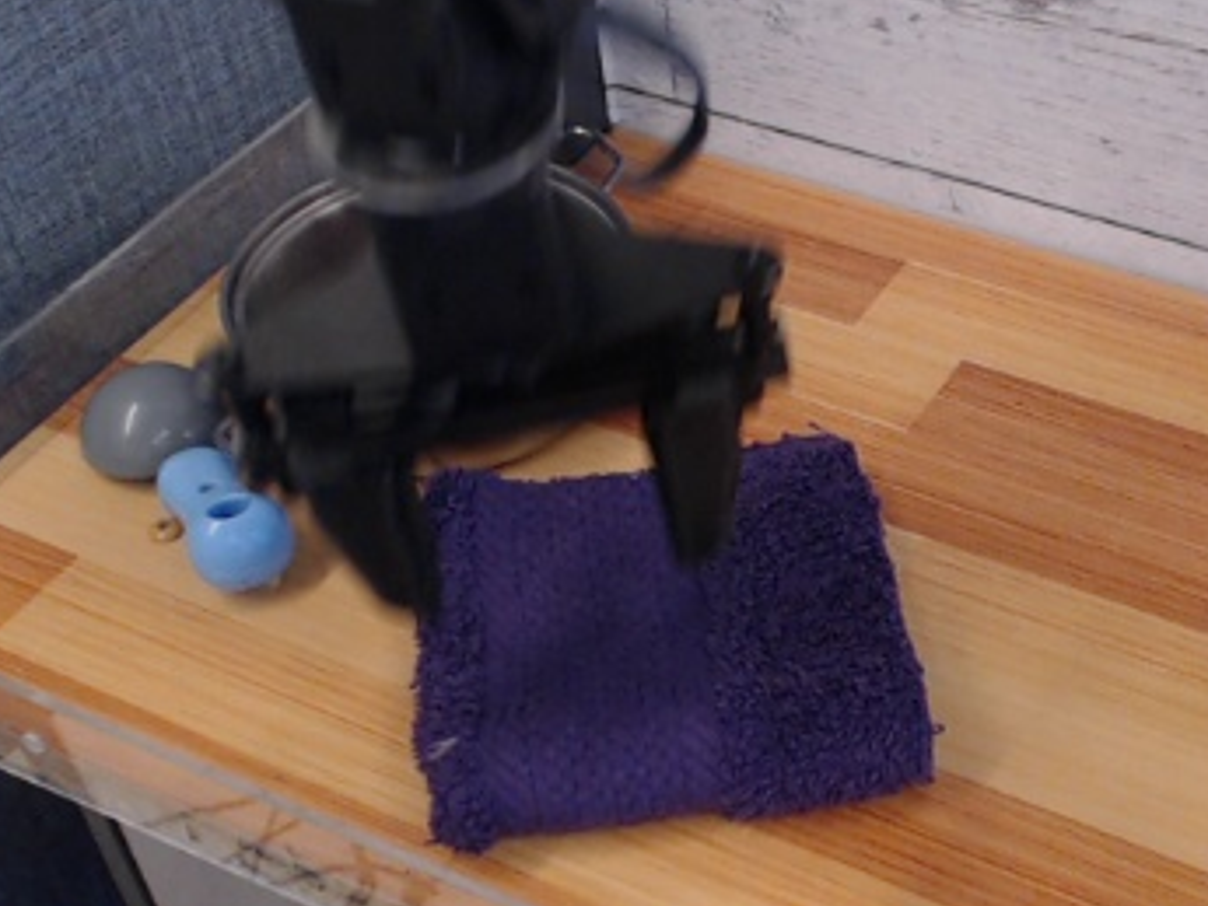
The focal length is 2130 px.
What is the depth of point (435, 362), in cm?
36.6
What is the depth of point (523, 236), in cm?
34.8
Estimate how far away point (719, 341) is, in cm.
38.4
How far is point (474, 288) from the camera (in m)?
0.355
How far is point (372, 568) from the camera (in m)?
0.400
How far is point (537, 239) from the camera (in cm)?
34.9
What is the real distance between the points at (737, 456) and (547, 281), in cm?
5.6
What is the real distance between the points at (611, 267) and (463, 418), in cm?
3.9
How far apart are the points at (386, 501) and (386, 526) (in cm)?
0.7
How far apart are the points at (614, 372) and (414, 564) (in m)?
0.055
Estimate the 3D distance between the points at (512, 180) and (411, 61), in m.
0.024
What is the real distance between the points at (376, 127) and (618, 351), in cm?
7.3
